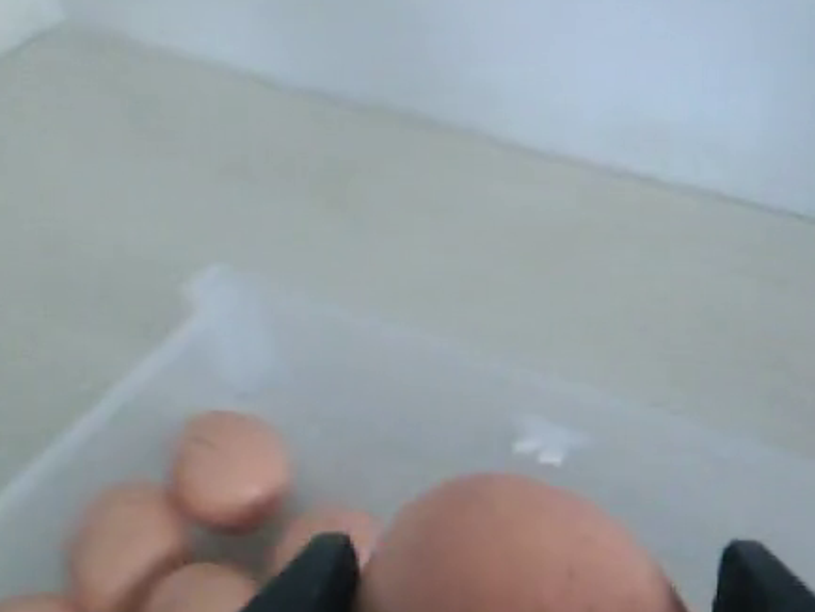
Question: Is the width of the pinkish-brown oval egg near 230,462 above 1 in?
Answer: Yes

